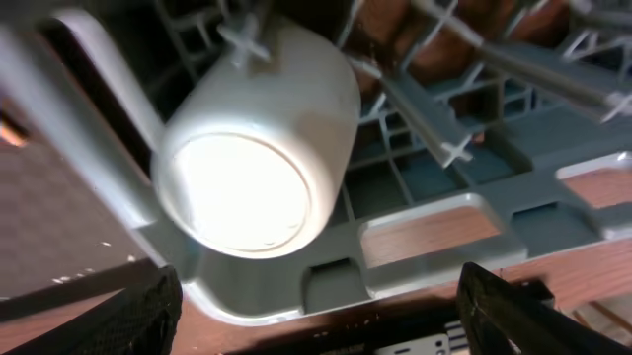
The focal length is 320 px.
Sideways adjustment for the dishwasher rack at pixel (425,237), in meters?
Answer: Right by 0.090 m
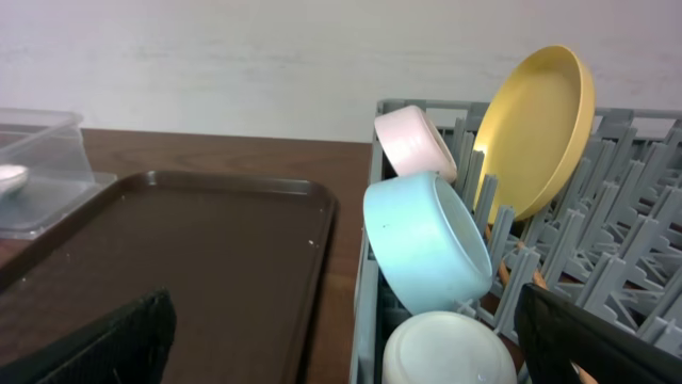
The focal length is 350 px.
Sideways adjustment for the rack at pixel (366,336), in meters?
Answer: Right by 0.013 m
